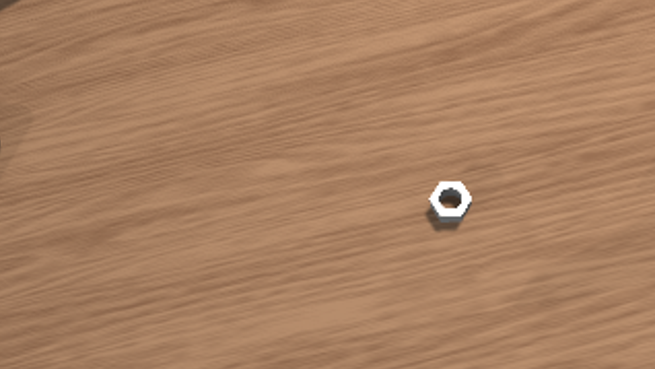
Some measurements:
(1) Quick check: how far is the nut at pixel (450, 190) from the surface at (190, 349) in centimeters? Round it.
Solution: 11 cm
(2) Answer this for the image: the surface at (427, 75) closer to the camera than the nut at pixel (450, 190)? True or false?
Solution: False
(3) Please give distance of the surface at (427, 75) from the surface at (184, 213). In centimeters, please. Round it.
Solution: 11 cm
